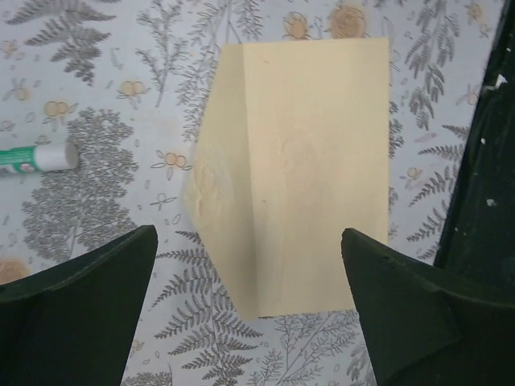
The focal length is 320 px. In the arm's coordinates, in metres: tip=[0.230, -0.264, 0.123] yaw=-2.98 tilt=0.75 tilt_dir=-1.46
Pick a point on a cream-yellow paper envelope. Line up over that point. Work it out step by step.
Cream-yellow paper envelope: at (315, 160)
Going straight down, the gripper lands at: (244, 201)
Offset right in the image ≈ 0.056 m
Offset up in the image ≈ 0.033 m
Image right, in the arm's axes = (cos(yaw), sin(yaw)) = (cos(-2.98), sin(-2.98)) = (-0.987, -0.161)
Image up, in the arm's axes = (-sin(yaw), cos(yaw)) = (0.161, -0.987)
Move = offset right × image right + offset up × image up = 0.056 × (-0.987, -0.161) + 0.033 × (0.161, -0.987) = (-0.050, -0.042) m
Target = tip + move = (0.230, -0.264) + (-0.050, -0.042) = (0.180, -0.306) m
Length of the move = √((-0.050)² + (-0.042)²) = 0.065 m
Lined up already (within 0.02 m)? 0.065 ≥ 0.02, so no
